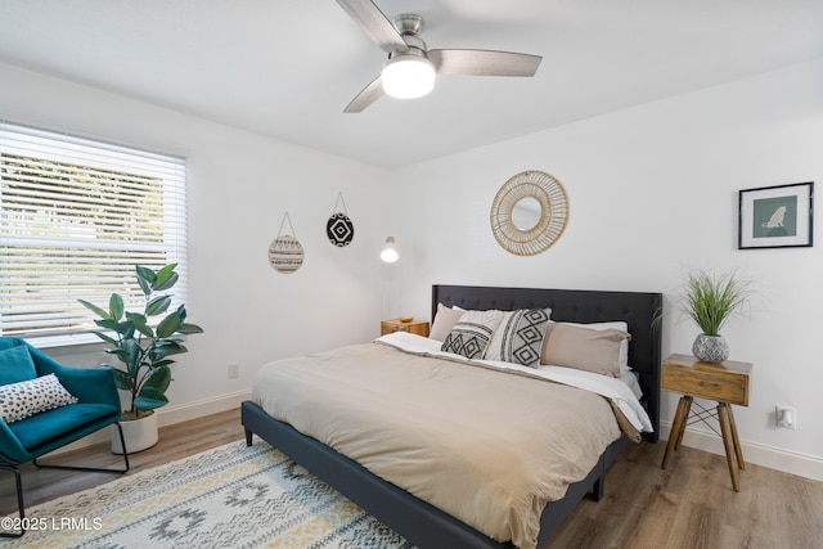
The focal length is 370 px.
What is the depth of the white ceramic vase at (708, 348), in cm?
232.4
